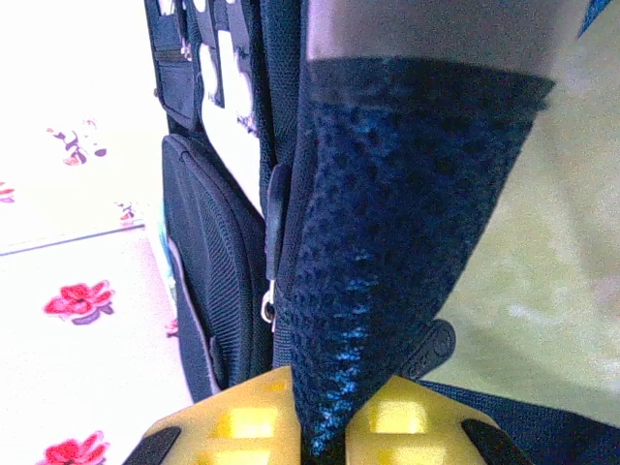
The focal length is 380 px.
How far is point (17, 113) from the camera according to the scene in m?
0.43

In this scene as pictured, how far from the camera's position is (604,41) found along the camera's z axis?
0.11m

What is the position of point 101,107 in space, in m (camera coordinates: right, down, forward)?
(-0.267, -0.159, 0.472)

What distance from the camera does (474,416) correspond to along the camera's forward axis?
0.210ft

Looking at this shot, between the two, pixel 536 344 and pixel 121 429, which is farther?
pixel 121 429

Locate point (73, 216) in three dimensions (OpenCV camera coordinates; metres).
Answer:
(-0.440, -0.031, 0.686)

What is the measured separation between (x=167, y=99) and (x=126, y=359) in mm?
616

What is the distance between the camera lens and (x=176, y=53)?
0.23 m

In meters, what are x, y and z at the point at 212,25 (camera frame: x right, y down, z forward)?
(-0.042, -0.088, 0.158)

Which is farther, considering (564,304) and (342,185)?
(564,304)

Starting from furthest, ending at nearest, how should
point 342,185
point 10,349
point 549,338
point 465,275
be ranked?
point 10,349 → point 465,275 → point 549,338 → point 342,185

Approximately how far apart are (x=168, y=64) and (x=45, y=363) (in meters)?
0.66

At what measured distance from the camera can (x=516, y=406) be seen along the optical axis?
15.4 cm

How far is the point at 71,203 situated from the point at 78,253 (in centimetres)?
15.3

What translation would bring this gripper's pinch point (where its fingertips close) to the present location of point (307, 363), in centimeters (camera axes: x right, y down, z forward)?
(-0.3, -1.5, -3.1)

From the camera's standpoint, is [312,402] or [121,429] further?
[121,429]

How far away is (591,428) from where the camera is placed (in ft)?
0.45

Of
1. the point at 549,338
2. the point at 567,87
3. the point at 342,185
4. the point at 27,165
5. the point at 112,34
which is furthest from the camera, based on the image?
the point at 27,165

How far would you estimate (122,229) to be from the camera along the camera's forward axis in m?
0.80

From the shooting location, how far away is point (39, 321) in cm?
68.3

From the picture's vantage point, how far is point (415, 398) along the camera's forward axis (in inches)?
2.78

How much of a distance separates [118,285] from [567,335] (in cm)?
79.6

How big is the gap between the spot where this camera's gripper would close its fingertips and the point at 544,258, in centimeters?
10.2

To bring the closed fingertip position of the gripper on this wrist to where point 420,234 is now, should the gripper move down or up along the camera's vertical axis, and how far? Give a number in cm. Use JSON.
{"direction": "up", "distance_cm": 3.6}

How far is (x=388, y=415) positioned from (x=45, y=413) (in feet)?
2.58

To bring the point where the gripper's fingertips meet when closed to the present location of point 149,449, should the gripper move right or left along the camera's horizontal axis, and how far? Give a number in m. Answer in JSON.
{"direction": "left", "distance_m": 0.027}

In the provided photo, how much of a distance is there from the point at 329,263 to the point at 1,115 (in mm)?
531
